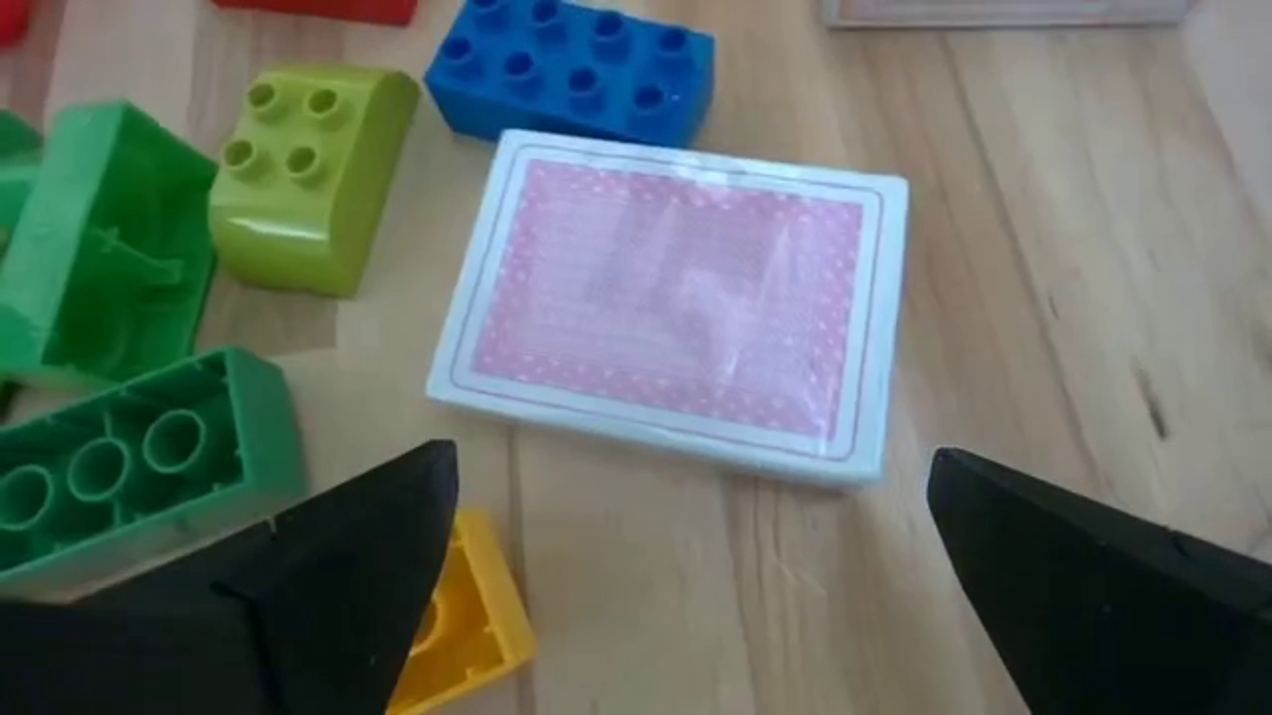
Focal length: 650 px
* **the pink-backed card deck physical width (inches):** 2.5
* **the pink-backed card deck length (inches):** 3.6
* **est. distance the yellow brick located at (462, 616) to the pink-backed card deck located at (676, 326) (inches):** 2.7
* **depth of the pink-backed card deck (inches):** 5.2
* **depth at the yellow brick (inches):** 4.7
